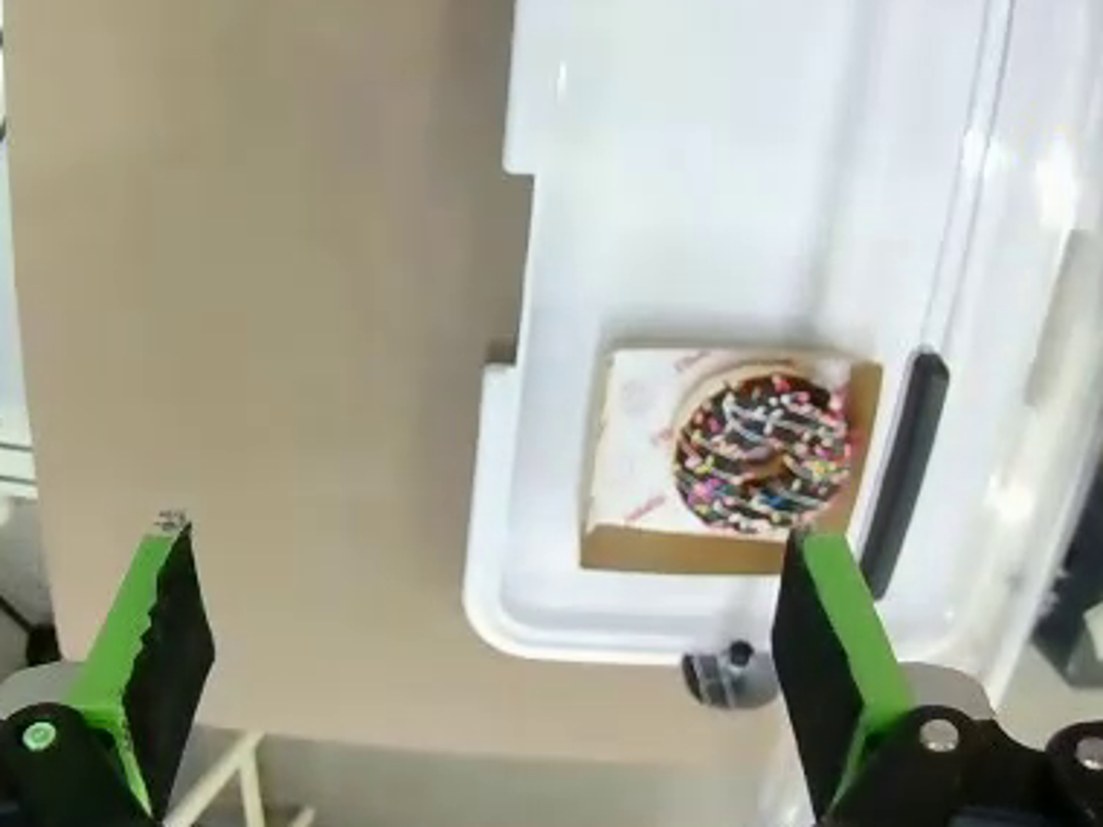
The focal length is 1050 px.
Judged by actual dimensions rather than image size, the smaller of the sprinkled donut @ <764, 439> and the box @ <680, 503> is the sprinkled donut.
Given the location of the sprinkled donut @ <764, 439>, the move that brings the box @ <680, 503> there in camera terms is 3.0 cm right, 4.1 cm up and 5.1 cm back.
